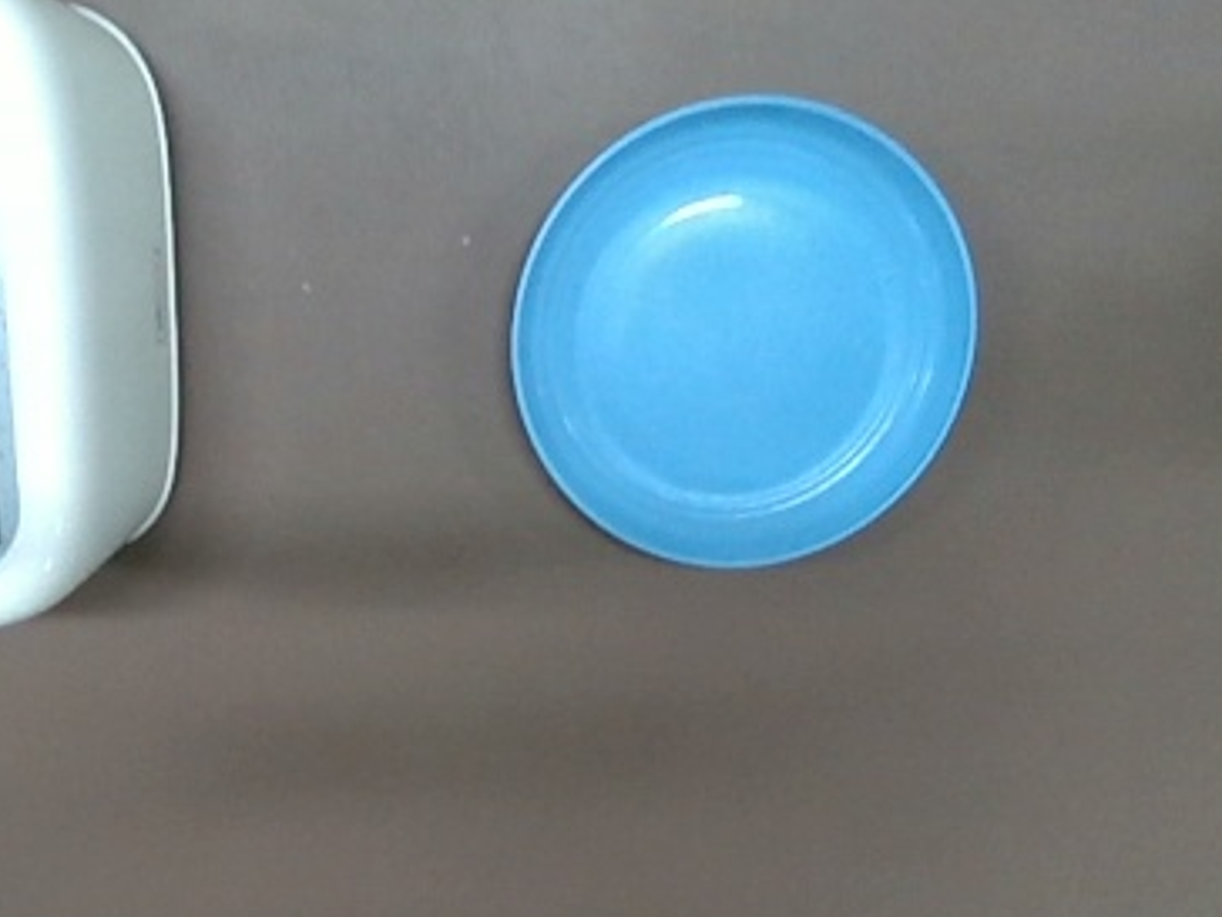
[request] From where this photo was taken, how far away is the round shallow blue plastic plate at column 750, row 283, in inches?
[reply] It's roughly 22.2 inches from the lens.
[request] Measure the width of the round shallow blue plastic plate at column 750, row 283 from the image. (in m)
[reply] It measures about 0.195 meters.
